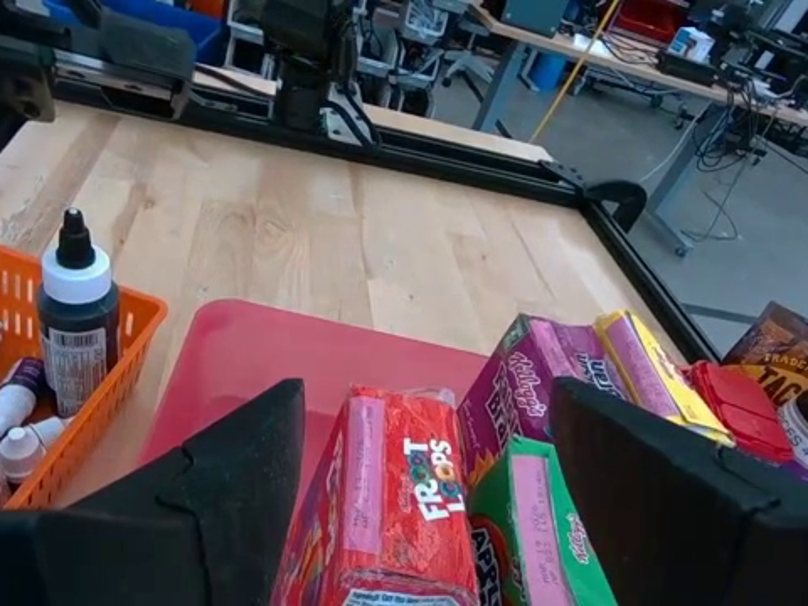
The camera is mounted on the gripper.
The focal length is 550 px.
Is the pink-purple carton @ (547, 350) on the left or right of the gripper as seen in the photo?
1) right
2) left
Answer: 1
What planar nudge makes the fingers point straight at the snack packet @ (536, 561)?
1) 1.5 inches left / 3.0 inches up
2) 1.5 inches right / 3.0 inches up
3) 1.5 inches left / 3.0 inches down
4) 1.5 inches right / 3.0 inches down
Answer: 4
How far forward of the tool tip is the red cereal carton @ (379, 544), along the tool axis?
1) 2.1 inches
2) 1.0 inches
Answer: 2
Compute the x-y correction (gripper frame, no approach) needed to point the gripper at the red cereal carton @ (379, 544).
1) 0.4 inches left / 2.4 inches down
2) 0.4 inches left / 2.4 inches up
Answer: 1
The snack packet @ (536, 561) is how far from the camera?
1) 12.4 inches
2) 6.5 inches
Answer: 2
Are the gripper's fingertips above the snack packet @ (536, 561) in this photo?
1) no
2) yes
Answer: 2
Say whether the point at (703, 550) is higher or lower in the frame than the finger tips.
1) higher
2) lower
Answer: 2
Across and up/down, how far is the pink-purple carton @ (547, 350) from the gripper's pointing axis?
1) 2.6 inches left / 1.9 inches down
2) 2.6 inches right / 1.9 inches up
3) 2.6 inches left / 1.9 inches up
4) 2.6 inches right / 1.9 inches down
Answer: 4
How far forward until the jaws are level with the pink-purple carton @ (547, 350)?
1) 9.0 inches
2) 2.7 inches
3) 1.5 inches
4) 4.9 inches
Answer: 4
